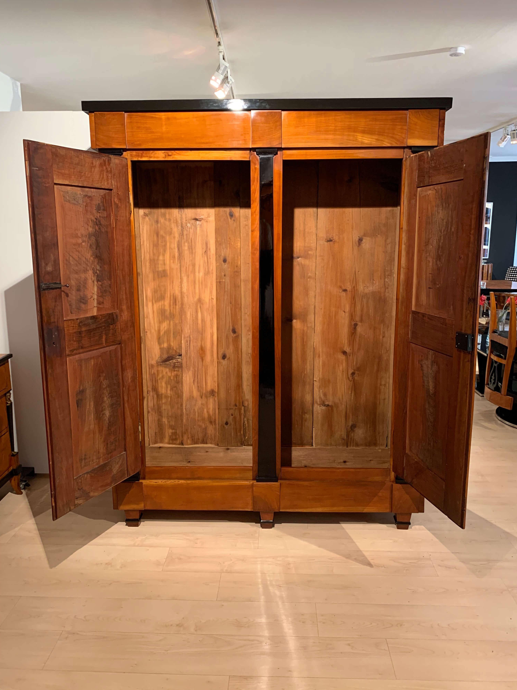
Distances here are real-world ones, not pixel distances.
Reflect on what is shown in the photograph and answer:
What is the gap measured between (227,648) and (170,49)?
12.2 feet

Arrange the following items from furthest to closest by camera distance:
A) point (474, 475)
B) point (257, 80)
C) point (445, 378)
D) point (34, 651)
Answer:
point (257, 80) > point (474, 475) > point (445, 378) > point (34, 651)

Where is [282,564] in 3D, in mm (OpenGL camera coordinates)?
(120, -1086, -2553)

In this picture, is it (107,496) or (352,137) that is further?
(107,496)

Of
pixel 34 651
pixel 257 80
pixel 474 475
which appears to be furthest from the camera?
pixel 257 80

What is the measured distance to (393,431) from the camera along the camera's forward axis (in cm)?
279

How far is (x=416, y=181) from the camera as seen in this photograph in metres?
2.49

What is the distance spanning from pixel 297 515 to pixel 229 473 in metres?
0.47

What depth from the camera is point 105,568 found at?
8.27ft

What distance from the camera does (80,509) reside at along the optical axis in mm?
3094

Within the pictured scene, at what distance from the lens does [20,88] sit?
14.6 feet

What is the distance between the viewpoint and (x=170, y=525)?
9.57ft

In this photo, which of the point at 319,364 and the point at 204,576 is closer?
the point at 204,576

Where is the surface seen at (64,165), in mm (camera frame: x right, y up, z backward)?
(-856, 790, -2272)

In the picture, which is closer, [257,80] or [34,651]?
[34,651]

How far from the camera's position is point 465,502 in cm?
224

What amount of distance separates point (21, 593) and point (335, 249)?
234cm

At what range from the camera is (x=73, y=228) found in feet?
7.73

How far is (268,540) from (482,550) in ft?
3.65

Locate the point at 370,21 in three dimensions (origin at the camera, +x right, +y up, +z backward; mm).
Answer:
(703, 2033, -3237)

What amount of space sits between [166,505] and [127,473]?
11.8 inches

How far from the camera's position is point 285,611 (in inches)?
87.8

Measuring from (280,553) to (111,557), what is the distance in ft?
2.82
